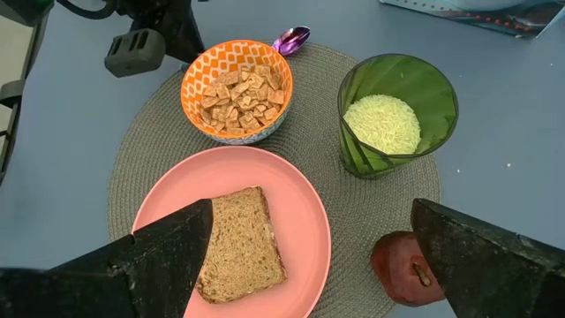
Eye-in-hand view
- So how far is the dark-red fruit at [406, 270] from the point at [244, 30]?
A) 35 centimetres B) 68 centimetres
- A)
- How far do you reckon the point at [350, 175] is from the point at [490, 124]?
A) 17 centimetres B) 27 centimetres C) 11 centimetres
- A)
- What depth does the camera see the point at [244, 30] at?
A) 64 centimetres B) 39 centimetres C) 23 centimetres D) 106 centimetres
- B)
